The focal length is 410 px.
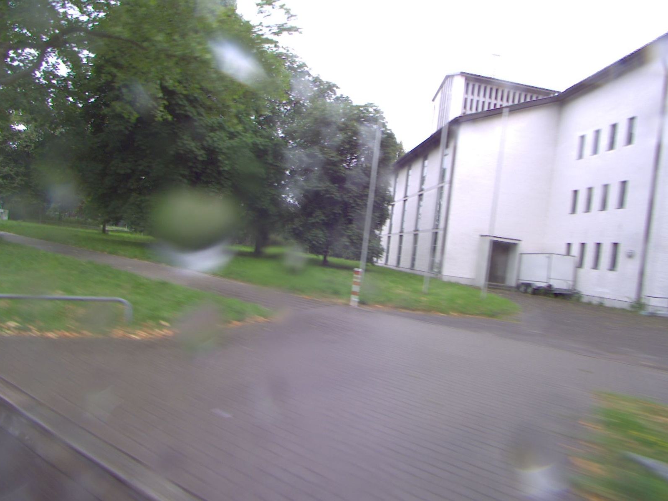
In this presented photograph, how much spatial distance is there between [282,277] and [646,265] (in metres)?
16.3

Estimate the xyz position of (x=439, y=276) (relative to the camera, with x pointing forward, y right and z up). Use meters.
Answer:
(24.95, 6.47, -1.51)

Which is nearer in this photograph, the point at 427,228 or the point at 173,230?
the point at 173,230

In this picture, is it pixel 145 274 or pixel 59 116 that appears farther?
pixel 59 116

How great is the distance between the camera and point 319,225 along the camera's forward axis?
24.1 metres

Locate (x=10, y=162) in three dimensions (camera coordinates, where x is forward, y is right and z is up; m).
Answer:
(41.71, -31.92, 8.36)

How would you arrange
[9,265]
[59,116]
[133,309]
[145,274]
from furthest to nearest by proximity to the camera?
1. [59,116]
2. [145,274]
3. [9,265]
4. [133,309]

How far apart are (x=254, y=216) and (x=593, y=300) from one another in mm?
19172

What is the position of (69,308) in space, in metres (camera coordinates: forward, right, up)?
(6.55, -4.15, -0.88)

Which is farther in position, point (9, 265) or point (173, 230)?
point (173, 230)

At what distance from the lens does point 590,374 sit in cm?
624

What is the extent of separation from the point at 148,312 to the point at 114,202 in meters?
18.1

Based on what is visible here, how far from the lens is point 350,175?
22.5 metres

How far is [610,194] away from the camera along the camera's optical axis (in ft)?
67.9

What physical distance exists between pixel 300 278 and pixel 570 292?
1533 cm

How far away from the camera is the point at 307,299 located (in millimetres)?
10792

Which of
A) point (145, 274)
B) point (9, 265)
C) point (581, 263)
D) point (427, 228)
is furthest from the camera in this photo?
point (427, 228)

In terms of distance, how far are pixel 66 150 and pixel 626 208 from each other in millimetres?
27375

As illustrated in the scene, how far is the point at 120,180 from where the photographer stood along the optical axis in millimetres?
22047

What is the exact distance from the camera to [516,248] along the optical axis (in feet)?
80.8

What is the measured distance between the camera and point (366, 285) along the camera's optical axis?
1470 cm

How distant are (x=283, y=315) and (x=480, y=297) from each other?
10.3 meters

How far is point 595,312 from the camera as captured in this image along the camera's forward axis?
17254 millimetres
